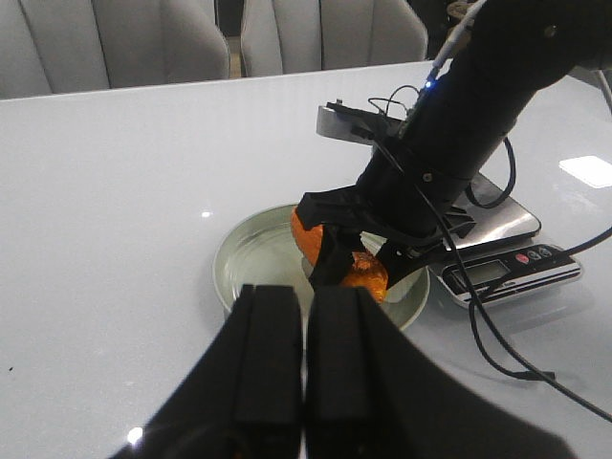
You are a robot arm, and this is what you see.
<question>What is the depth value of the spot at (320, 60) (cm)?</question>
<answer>Roughly 126.8 cm.</answer>
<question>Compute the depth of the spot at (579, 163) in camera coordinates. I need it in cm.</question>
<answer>Roughly 67.8 cm.</answer>
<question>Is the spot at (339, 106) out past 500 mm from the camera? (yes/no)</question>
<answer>No.</answer>
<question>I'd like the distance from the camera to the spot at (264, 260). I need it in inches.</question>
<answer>Roughly 18.1 in.</answer>
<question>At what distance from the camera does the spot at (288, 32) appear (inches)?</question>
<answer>Roughly 46.8 in.</answer>
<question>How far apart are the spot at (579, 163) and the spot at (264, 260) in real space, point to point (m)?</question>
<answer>Roughly 0.499 m.</answer>
